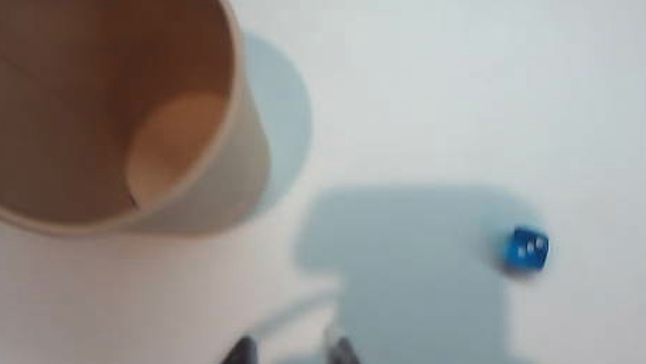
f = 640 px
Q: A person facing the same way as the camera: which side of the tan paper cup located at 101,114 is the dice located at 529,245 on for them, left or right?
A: right
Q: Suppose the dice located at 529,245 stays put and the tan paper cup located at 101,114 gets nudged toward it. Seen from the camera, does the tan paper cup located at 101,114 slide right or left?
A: right
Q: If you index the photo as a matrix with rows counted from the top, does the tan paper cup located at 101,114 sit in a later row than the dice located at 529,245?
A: no
